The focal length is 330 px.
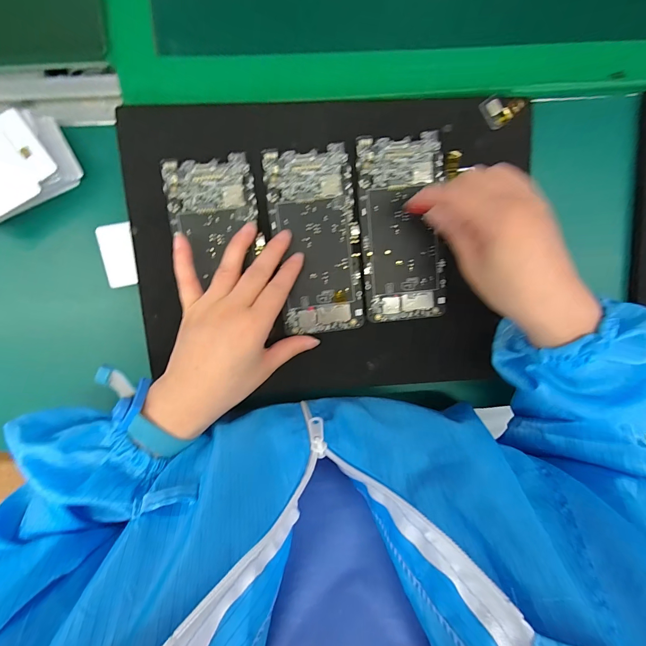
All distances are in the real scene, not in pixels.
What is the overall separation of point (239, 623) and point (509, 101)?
39.7cm

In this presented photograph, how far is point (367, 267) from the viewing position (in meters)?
0.295

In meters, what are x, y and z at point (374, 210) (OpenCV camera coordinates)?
(0.045, -0.098, 0.287)

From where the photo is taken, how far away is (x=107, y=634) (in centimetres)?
16.4

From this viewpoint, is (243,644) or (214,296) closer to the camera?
(243,644)

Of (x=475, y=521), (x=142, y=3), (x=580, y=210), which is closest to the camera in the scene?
(x=475, y=521)

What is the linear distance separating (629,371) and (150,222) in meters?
0.385

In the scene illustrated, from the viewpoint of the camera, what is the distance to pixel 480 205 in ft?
0.708

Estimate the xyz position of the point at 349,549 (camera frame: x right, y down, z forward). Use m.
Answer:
(0.015, 0.129, 0.189)

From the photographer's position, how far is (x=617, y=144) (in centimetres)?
33.6

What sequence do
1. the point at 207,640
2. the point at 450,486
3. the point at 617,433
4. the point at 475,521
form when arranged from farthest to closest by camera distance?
the point at 617,433
the point at 450,486
the point at 475,521
the point at 207,640

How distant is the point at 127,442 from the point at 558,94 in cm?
46.9

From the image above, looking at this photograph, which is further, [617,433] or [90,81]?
[90,81]

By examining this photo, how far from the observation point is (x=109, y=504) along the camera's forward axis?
221 mm

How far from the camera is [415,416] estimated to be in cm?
26.6

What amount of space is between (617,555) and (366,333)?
0.755ft

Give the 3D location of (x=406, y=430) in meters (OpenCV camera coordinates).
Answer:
(0.064, 0.083, 0.255)

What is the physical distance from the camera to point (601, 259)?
362mm

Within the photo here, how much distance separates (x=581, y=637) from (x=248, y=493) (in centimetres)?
17.7

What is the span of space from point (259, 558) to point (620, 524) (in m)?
0.222

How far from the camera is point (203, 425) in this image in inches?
9.70

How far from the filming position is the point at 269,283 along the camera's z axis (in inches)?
10.28

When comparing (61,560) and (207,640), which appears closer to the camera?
(207,640)
